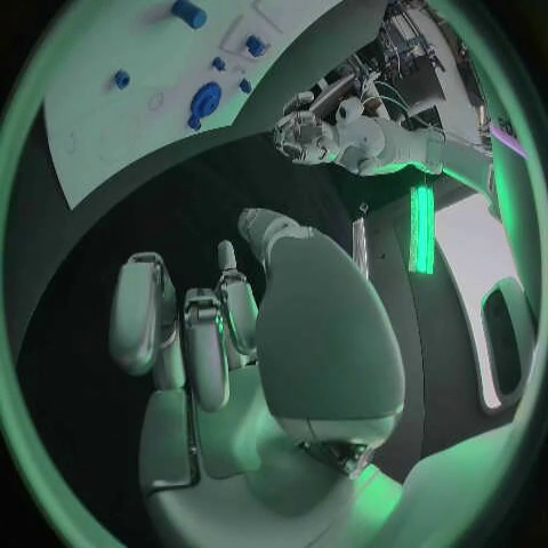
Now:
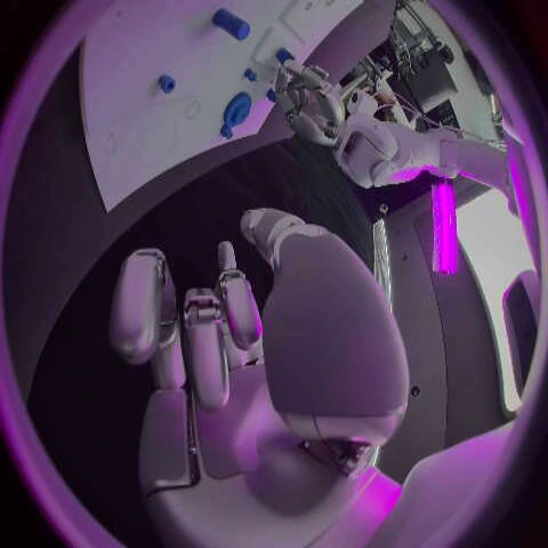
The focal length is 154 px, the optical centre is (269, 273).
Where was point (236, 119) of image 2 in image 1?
[206, 110]
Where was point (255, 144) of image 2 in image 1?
[229, 136]
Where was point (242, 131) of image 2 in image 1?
[213, 123]
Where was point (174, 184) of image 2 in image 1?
[140, 177]
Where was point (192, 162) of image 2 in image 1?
[159, 155]
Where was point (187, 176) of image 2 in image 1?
[155, 169]
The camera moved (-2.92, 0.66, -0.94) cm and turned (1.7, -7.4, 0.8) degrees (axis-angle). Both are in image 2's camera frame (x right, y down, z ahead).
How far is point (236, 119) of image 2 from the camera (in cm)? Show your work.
Match in image 1: (206, 110)
Lens distortion: too large to triangulate
Depth ~ 22.0 cm
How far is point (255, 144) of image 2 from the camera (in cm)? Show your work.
Match in image 1: (229, 136)
Lens distortion: too large to triangulate
Depth ~ 44.4 cm
